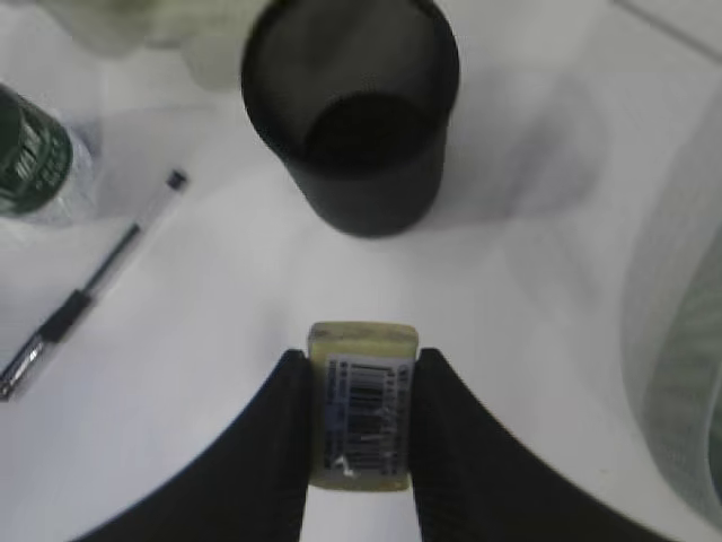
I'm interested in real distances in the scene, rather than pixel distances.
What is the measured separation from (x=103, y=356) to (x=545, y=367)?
0.766 ft

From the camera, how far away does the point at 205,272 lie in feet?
1.00

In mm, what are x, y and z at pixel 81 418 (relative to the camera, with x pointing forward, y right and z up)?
(297, -150, -90)

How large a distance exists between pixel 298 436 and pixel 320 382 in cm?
1.3

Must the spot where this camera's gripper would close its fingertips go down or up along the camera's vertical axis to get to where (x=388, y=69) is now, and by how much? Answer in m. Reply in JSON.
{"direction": "up", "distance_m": 0.112}

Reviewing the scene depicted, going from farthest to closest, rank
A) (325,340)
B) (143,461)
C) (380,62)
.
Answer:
(143,461) → (380,62) → (325,340)

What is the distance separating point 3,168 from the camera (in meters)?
0.26

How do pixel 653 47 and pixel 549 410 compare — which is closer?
pixel 549 410

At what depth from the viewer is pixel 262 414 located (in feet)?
0.29

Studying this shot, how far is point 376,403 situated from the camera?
0.11 meters

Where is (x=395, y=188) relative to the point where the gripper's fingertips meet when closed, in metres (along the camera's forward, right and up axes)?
(0.098, 0.014, 0.050)

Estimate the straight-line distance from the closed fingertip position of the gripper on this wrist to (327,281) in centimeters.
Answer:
17.8

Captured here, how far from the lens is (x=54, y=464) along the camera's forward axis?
294 mm

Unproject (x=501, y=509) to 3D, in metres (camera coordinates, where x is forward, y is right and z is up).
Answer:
(0.064, 0.016, -0.030)

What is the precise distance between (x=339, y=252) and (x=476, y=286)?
0.247 ft

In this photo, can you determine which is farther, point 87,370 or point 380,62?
point 87,370

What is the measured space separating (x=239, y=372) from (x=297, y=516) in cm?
20.3

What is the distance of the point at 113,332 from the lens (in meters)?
0.30

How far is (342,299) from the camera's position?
0.29 m

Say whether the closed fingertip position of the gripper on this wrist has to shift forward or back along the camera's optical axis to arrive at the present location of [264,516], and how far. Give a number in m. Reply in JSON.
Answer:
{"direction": "back", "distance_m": 0.055}

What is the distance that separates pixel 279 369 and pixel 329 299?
7.47 inches

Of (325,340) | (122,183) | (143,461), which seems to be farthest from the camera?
(122,183)

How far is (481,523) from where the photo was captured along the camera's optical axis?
6.2 centimetres

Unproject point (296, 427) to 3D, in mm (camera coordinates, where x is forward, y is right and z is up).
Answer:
(93, -11, -30)

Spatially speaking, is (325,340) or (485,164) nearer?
(325,340)

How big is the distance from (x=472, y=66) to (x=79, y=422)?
28.8 cm

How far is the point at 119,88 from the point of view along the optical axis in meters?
0.33
